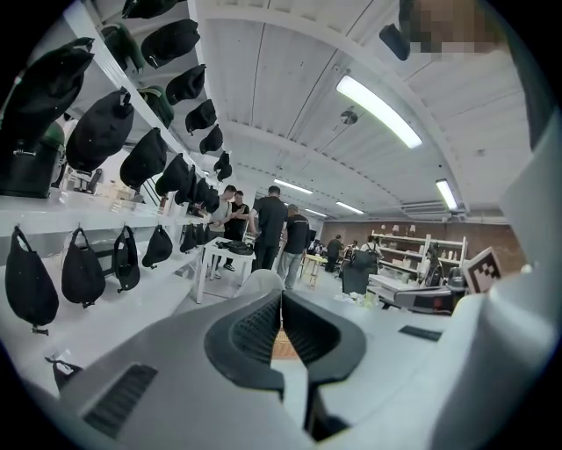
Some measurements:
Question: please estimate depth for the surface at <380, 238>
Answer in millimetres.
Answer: Its depth is about 3989 millimetres.

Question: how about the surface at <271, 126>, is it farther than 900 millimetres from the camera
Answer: yep

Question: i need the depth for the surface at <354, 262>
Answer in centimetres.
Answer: Roughly 110.7 centimetres from the viewpoint.

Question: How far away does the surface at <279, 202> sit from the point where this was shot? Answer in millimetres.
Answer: Looks like 1886 millimetres.

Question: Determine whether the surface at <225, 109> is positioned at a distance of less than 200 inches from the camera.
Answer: yep

